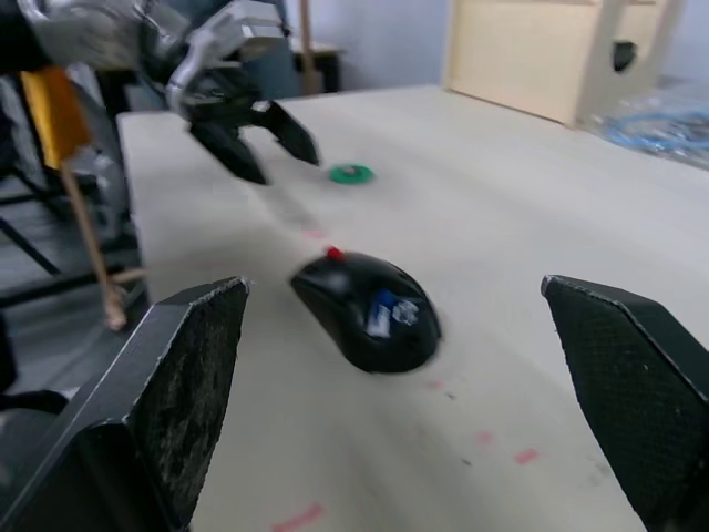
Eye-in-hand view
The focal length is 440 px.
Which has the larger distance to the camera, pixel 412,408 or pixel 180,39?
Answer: pixel 180,39
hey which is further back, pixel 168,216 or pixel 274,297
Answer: pixel 168,216
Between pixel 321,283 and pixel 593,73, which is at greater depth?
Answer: pixel 593,73
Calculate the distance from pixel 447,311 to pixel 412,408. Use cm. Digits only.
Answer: 7.8
